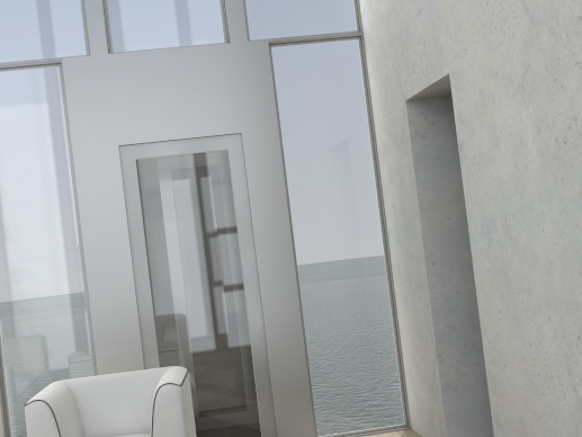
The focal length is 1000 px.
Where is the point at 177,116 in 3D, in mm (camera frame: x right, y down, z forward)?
(-743, -666, 6533)

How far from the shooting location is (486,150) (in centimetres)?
458

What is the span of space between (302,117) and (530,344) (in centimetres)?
290

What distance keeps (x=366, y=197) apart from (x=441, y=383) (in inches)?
58.9

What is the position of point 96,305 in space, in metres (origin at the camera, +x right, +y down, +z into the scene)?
(-1.25, 0.56, 6.42)

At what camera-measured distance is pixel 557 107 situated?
374 centimetres

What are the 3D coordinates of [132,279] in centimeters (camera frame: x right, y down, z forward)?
(-102, 40, 646)

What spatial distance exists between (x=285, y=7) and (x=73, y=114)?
159cm

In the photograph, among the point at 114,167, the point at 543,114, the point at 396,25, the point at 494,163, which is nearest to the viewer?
the point at 543,114

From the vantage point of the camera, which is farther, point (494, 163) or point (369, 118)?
point (369, 118)

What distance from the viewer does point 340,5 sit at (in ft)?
22.4

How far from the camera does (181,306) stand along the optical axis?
653 cm

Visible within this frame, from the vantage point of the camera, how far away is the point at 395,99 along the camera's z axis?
613cm

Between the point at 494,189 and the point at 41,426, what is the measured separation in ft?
8.51

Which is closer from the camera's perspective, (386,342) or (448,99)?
(448,99)

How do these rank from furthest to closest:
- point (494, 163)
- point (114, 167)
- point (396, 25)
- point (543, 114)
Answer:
point (114, 167)
point (396, 25)
point (494, 163)
point (543, 114)

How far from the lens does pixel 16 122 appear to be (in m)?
6.51

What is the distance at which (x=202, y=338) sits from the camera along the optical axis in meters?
6.53

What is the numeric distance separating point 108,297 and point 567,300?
342cm

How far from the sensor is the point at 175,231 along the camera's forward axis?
21.4ft

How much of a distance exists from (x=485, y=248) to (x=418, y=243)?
1244mm

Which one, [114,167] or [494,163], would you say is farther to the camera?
[114,167]

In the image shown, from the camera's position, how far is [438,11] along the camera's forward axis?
5.06 metres
